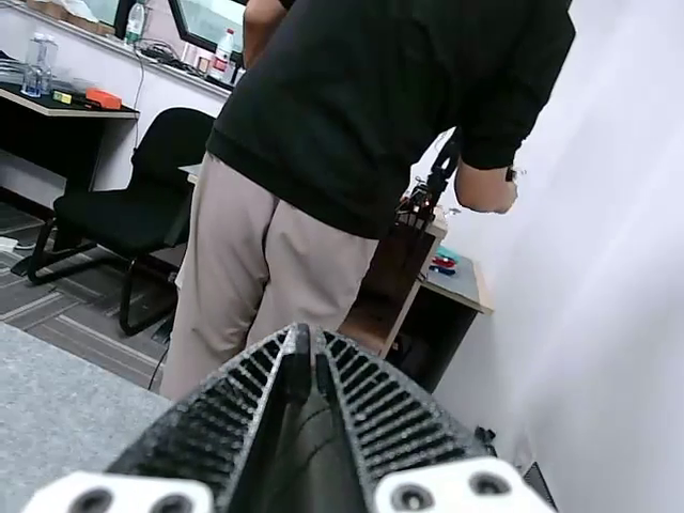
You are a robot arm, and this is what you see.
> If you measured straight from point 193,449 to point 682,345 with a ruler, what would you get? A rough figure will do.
115 centimetres
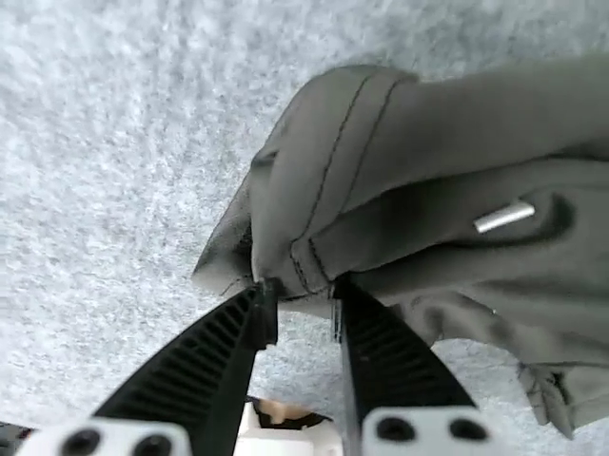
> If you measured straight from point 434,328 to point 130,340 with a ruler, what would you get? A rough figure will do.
15 centimetres
